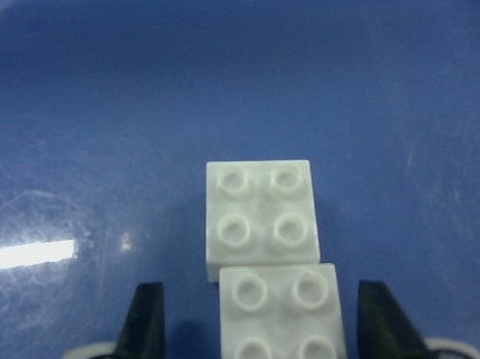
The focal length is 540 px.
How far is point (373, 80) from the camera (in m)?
0.206
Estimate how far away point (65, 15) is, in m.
0.230
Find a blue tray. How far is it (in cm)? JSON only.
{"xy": [388, 35], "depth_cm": 21.8}
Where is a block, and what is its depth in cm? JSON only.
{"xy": [281, 310], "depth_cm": 14.1}
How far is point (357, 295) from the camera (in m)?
0.163
